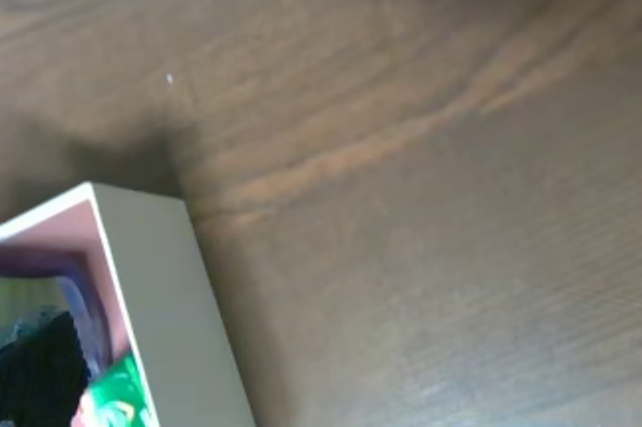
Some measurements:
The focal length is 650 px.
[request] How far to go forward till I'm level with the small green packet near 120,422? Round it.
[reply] approximately 19 centimeters
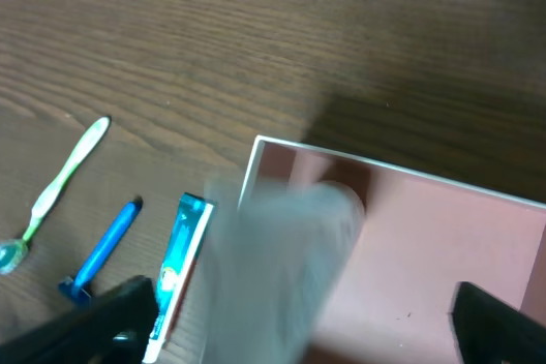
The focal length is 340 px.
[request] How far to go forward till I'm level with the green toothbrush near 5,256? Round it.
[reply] approximately 18 centimeters
